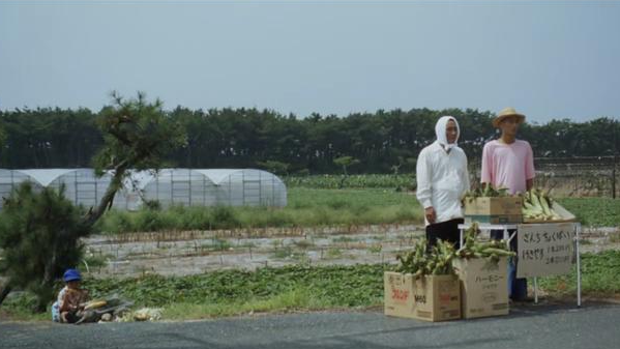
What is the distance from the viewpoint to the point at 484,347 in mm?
6088

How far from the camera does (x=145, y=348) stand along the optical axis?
6221 millimetres

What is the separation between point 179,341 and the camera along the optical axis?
21.3 ft

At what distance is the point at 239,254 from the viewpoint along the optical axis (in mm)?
20446

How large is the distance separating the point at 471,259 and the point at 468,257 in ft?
0.11

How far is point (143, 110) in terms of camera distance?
11826 mm

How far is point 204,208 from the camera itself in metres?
30.1

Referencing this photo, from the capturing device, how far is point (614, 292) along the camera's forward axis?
9.27 meters

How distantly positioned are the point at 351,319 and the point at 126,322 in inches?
82.9

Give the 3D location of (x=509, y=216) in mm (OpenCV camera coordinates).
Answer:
(1874, 398, 8016)

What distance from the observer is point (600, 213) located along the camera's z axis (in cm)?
3272

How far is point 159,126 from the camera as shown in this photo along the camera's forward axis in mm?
11909

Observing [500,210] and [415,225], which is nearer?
[500,210]

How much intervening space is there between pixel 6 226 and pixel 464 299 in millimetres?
7092

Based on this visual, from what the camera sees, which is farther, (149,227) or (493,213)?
(149,227)

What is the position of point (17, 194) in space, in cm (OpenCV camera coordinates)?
(-416, 28, 1219)

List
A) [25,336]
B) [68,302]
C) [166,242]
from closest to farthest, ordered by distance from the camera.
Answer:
1. [25,336]
2. [68,302]
3. [166,242]

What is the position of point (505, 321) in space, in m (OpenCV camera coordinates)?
(1.67, 1.26, 7.30)

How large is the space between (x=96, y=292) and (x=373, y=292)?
479 centimetres

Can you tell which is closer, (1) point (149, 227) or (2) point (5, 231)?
(2) point (5, 231)

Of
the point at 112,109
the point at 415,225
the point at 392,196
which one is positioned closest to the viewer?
the point at 112,109

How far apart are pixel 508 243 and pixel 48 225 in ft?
22.5

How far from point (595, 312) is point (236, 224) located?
71.0ft
